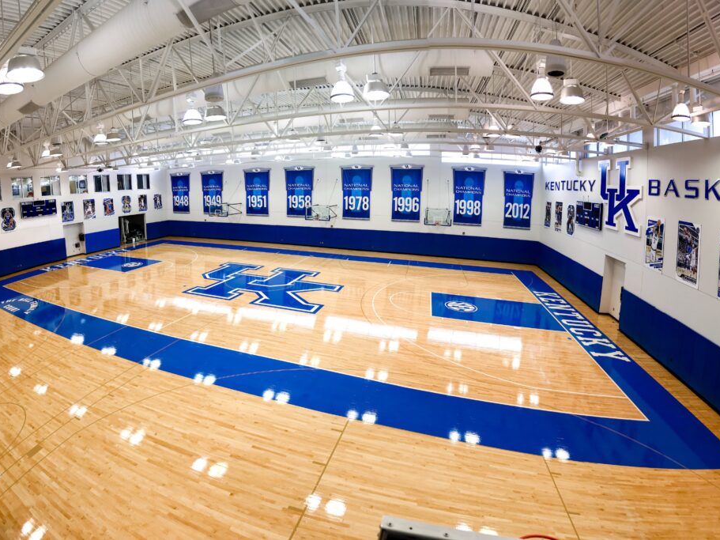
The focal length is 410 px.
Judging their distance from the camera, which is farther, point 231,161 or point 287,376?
point 231,161

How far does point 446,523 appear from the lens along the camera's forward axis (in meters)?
5.39

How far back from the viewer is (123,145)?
45.5 feet

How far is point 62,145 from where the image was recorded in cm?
1751

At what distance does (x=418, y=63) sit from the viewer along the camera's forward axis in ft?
29.6

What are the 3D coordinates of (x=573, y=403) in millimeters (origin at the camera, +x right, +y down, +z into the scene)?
(4429, 2772, 8541)

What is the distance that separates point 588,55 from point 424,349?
7.77 meters

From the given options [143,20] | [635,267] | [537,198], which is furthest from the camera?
[537,198]

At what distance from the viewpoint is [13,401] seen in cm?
844

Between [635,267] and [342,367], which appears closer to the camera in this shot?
[342,367]

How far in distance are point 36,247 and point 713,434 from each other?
89.2 ft

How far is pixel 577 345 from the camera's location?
1164 centimetres

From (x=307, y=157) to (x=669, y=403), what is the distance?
20924 millimetres

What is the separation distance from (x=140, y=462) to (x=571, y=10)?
874 cm

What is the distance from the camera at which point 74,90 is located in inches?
505

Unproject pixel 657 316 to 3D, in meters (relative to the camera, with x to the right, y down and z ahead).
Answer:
(7.72, 1.21, 10.66)

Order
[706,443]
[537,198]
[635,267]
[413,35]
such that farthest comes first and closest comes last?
1. [537,198]
2. [635,267]
3. [413,35]
4. [706,443]

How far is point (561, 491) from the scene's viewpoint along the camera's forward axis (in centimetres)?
603

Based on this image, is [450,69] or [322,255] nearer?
[450,69]

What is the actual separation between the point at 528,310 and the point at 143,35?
13.6 m

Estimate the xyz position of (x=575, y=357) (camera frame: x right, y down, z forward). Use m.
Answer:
(5.68, 2.31, 10.83)

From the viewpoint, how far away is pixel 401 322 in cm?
1327

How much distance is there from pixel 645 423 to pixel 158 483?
8.63 meters
